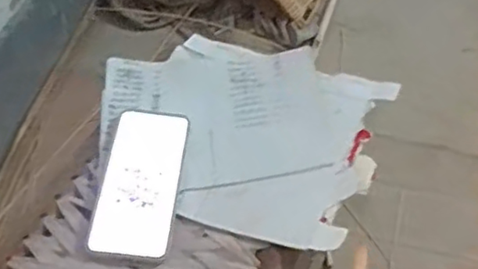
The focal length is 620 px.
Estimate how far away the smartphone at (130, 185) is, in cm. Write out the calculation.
Edge pixels: (150, 111), (122, 258)
True size parallel to the image plane: about 15.4 cm
Apparent size = sqrt((150 - 122)^2 + (258 - 111)^2) = 150 px
Depth = focal length * true size / apparent size = 620 * 15.4 / 150 = 63.7 cm
